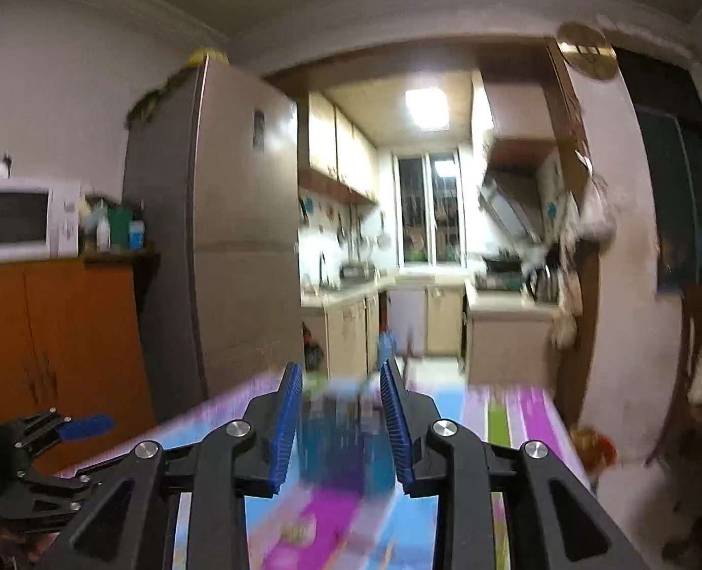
estimated depth of the tall grey refrigerator at pixel <220, 227> (centimeters) ... 93
distance from the blurred blue holder at pixel <341, 444> to the point at <259, 506> (centimeters) ... 16
the blurred blue holder at pixel <341, 444> z-depth (centimeters) ... 36
3D distance between the point at <353, 217> and the tall grey refrigerator at pixel <220, 227> (centimeters) ... 272
the point at <467, 230> depth (from camera) (centimeters) ... 328
depth to the point at <546, 350> (centimeters) ... 135
the point at <259, 506> depth estimate (centimeters) ... 34
